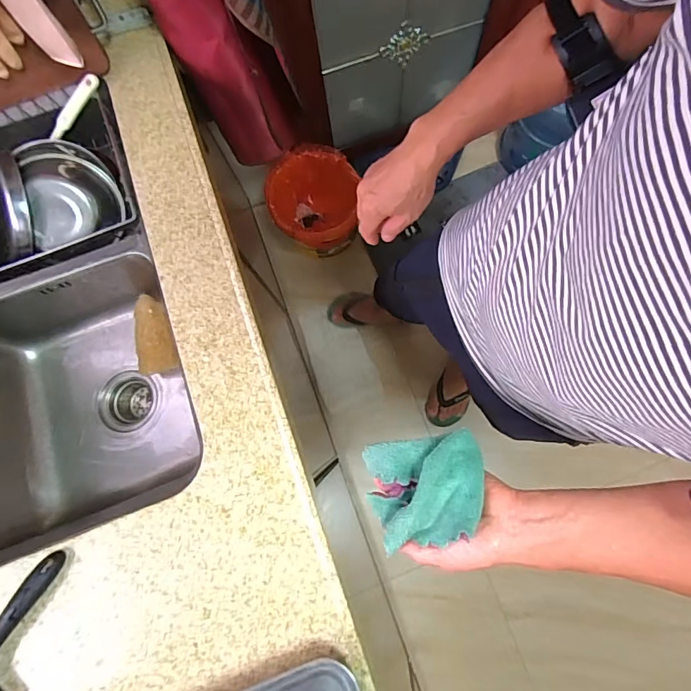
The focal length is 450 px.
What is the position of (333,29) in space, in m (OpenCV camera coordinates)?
(-0.031, -0.853, 1.111)

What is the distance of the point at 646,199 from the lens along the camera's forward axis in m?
0.22

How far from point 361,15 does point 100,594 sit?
1.32 meters

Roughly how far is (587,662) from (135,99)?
5.525 ft

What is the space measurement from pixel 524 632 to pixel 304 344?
0.99m

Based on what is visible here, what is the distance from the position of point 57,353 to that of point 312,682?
0.70 m

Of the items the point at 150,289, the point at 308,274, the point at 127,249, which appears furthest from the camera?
the point at 308,274

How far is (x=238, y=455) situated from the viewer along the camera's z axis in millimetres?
622

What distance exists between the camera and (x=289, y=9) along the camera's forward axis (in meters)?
0.98

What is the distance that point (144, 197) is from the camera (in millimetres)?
694

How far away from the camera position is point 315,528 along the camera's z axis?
0.60 m

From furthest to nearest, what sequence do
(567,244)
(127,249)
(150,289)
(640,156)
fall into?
1. (150,289)
2. (127,249)
3. (567,244)
4. (640,156)

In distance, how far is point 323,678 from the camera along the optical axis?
1.810 ft

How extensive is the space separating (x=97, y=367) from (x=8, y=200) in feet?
1.07

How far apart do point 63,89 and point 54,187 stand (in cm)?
18.3

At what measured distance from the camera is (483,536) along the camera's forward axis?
425 mm

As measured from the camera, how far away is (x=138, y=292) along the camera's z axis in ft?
2.80

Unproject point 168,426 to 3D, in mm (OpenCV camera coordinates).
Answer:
(-320, 136, 870)

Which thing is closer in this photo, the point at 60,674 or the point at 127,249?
the point at 60,674

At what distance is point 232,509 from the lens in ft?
2.01

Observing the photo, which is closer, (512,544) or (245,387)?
(512,544)

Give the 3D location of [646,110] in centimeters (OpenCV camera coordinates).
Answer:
(15.5, -12.2, 21.2)

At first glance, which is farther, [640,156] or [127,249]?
[127,249]
